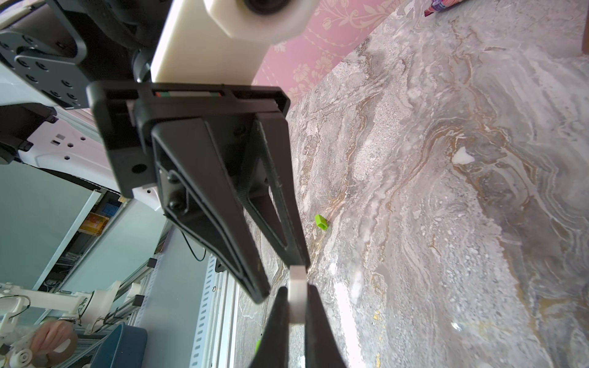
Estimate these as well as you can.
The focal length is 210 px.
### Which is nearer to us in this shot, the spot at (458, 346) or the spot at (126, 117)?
the spot at (126, 117)

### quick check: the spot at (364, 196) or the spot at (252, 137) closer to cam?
the spot at (252, 137)

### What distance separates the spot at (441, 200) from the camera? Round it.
around 22cm

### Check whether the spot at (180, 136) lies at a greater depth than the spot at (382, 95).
no

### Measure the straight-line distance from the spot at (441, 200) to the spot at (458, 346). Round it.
around 12cm

